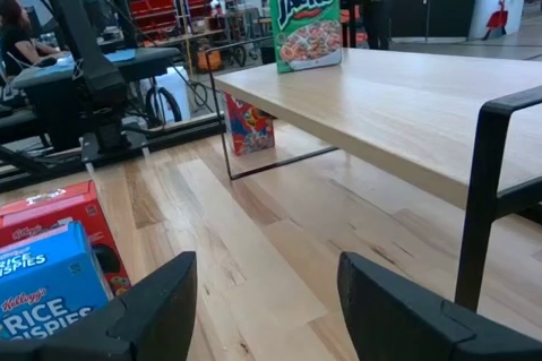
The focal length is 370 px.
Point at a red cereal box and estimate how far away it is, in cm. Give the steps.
Pixel: (249, 126)
Endpoints: (226, 125), (270, 120)
Apparent span = sqrt((270 - 226)^2 + (125 - 120)^2) = 44 px
Actual span ≈ 7.9 cm
Depth = focal length * actual span / apparent span = 370 * 7.9 / 44 = 66.4 cm
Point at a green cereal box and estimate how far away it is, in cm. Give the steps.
Pixel: (304, 18)
Endpoints: (274, 36), (340, 30)
Apparent span = sqrt((340 - 274)^2 + (36 - 30)^2) = 66 px
Actual span ≈ 7.8 cm
Depth = focal length * actual span / apparent span = 370 * 7.8 / 66 = 43.7 cm
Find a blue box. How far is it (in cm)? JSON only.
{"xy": [25, 289], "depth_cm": 20.4}
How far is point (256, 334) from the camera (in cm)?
28.3
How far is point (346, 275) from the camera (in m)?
0.098
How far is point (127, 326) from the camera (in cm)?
6.2
